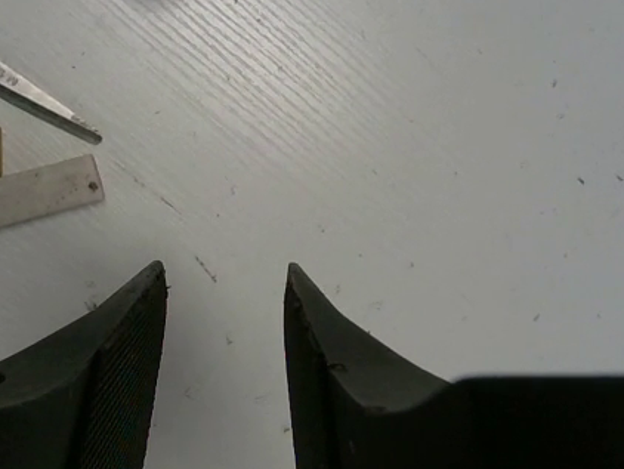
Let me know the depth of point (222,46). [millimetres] Close to 256 millimetres.
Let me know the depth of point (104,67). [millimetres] Close to 245 millimetres.
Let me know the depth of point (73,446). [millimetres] Close to 68 millimetres.
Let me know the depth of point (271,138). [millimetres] Close to 268 millimetres.
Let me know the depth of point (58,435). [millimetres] Close to 63 millimetres.
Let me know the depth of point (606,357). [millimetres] Close to 329 millimetres.
